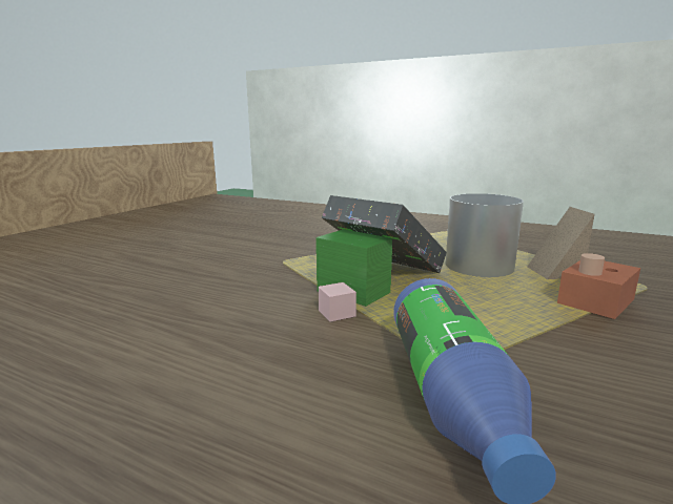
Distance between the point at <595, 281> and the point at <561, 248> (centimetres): 11.5
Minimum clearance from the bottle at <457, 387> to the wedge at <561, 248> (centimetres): 22.2
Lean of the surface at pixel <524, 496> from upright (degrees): 0
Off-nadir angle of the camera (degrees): 73
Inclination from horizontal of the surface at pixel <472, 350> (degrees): 7
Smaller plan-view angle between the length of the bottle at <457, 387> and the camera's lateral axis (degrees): 88
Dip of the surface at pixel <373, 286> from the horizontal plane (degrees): 90
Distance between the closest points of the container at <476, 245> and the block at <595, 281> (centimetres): 7.7
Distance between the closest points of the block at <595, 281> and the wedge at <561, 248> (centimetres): 2.7
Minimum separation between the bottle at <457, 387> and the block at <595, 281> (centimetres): 15.5
